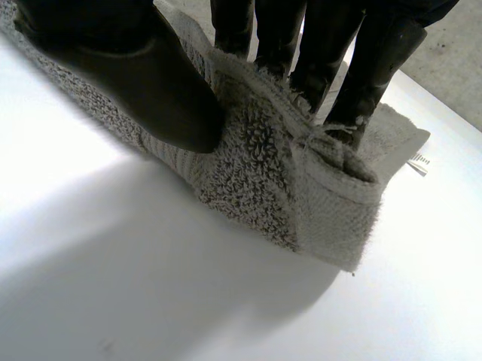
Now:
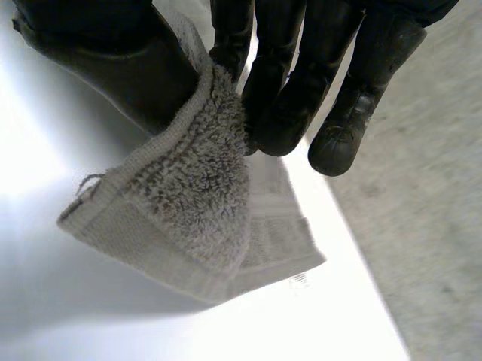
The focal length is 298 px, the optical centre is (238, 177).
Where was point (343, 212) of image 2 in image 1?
[419, 82]
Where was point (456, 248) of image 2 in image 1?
out of view
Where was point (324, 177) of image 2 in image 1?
hidden
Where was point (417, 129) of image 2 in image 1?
out of view
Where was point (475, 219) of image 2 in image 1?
out of view
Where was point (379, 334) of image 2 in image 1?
out of view
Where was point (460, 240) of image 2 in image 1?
out of view
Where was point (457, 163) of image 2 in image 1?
out of view
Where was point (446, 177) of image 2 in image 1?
out of view
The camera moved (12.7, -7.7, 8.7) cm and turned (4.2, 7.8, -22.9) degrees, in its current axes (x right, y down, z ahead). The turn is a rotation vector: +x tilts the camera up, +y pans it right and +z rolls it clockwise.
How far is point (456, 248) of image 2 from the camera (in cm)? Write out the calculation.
In image 1: out of view, so can't triangulate
Depth ~ 48.4 cm
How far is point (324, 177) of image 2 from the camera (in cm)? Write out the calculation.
In image 1: hidden, so can't triangulate
Depth ~ 61.6 cm
